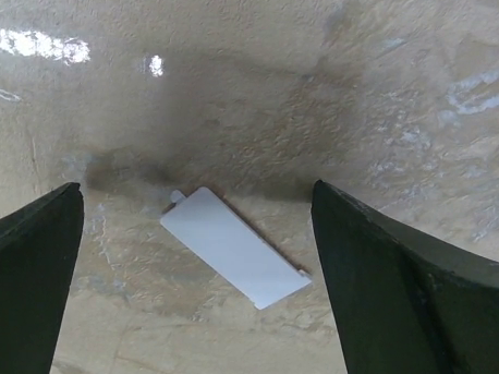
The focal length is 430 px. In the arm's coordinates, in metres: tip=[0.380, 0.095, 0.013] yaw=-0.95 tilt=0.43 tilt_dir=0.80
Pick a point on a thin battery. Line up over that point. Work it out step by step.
Thin battery: at (199, 220)
Spot straight below the gripper: (197, 186)
Error right in the picture ≈ 0.002 m
Error up in the picture ≈ -0.015 m
Picture right, in the arm's axes = (cos(yaw), sin(yaw)) = (cos(-0.95), sin(-0.95)) = (0.582, -0.813)
Picture up, in the arm's axes = (-sin(yaw), cos(yaw)) = (0.813, 0.582)
Move = error right × picture right + error up × picture up = 0.002 × (0.582, -0.813) + (-0.015) × (0.813, 0.582) = (-0.011, -0.010) m
New position = tip + move = (0.380, 0.095) + (-0.011, -0.010) = (0.369, 0.085) m
Distance to move = √((-0.011)² + (-0.010)²) = 0.015 m
Lined up before moving (within 0.02 m)? 0.015 < 0.02, so yes
